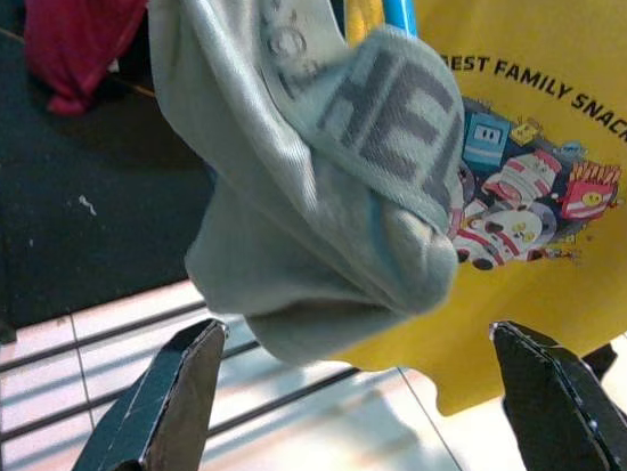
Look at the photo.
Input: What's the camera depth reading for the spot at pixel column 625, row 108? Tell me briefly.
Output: 323 mm, roughly.
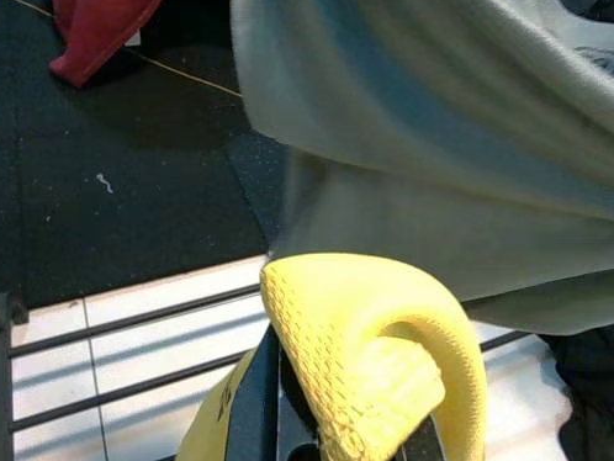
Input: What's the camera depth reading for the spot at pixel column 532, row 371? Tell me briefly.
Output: 967 mm, roughly.
